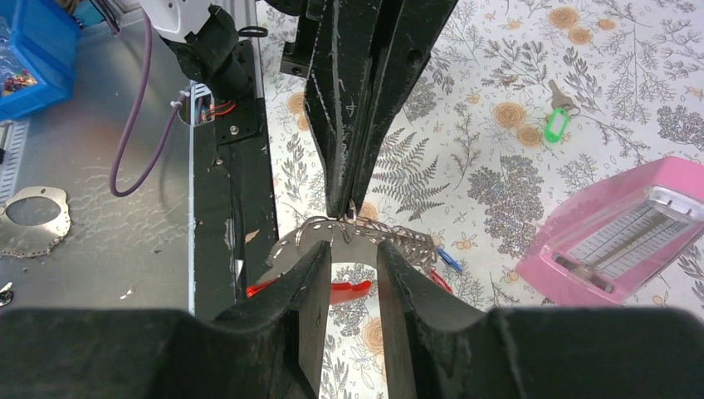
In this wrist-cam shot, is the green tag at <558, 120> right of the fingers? yes
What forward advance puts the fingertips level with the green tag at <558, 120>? 28.9 cm
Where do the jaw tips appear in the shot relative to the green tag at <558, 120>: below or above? below
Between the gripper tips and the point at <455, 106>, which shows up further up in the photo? the point at <455, 106>
